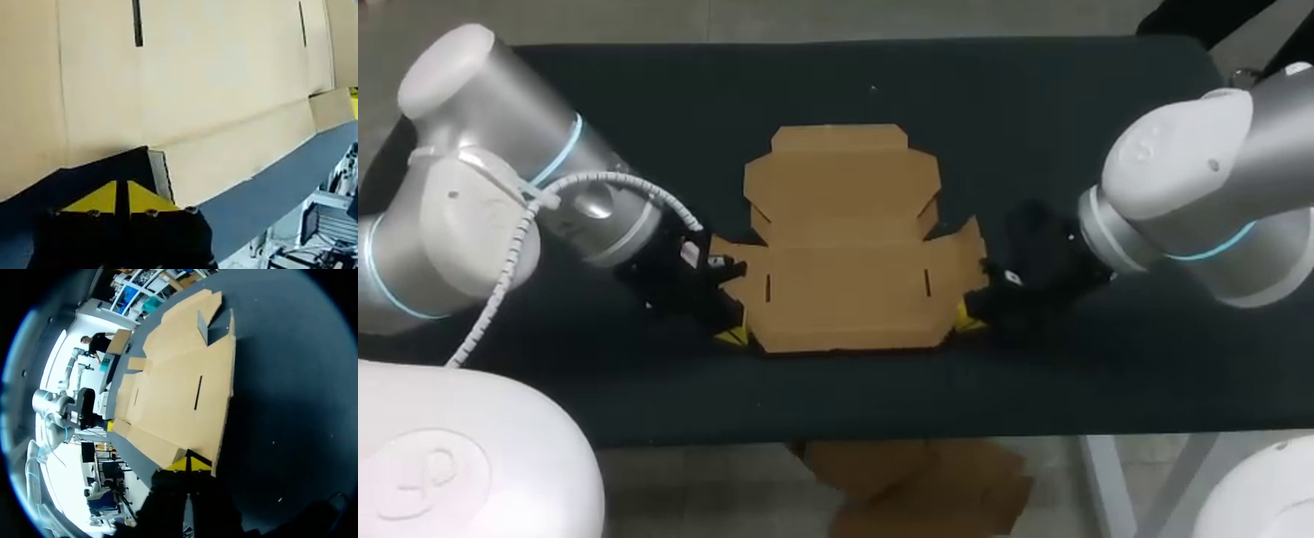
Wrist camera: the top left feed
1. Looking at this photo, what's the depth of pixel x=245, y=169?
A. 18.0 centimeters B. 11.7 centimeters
A
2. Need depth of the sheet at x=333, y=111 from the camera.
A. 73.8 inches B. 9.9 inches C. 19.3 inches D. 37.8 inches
B
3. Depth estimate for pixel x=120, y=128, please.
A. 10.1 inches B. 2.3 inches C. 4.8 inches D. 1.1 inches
C
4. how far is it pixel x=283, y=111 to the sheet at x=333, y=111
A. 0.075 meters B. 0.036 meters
A
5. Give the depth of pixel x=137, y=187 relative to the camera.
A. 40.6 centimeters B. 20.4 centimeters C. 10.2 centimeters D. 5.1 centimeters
C
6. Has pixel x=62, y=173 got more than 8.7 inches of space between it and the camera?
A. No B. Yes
A
